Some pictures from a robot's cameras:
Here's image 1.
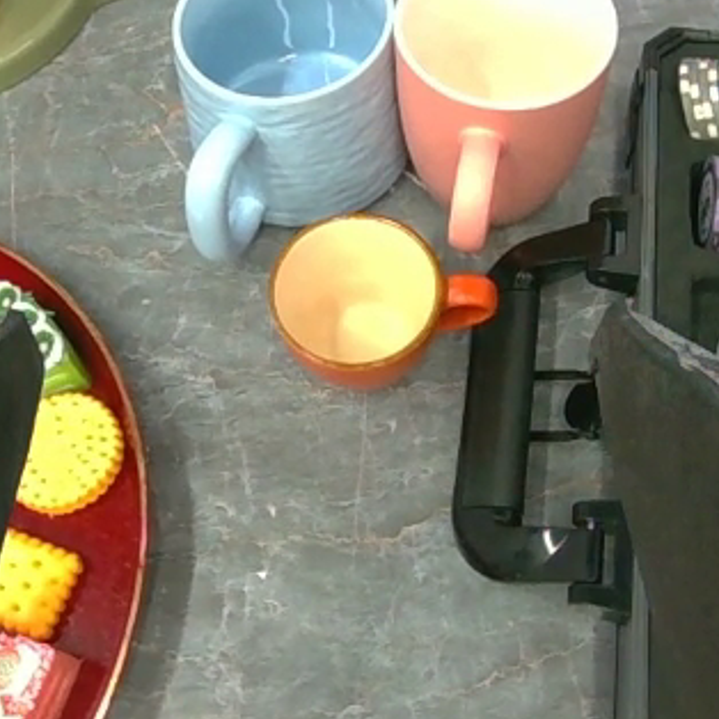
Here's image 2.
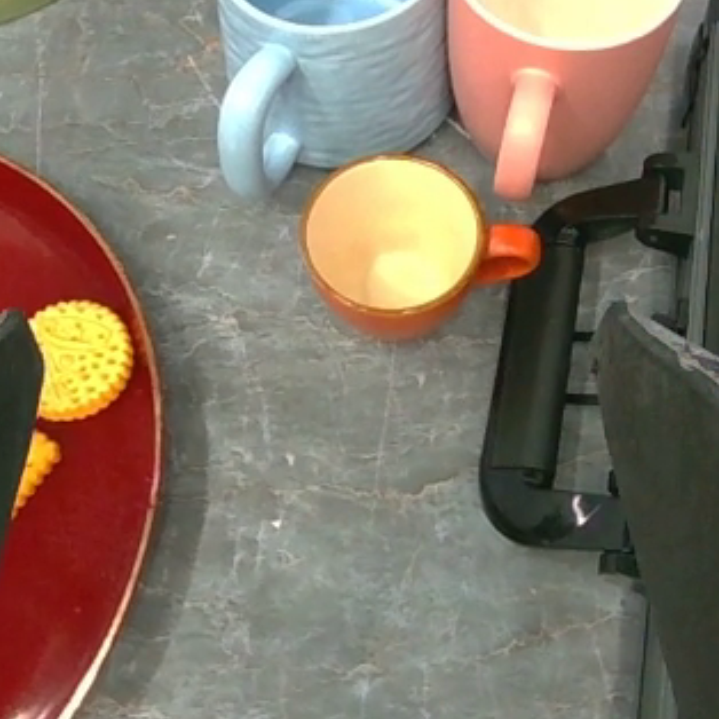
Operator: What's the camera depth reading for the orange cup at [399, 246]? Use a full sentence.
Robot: From the viewpoint of this photo, the orange cup at [399, 246] is 349 millimeters away.
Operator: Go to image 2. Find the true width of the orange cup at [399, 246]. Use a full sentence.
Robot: The real width of the orange cup at [399, 246] is roughly 64 millimeters.
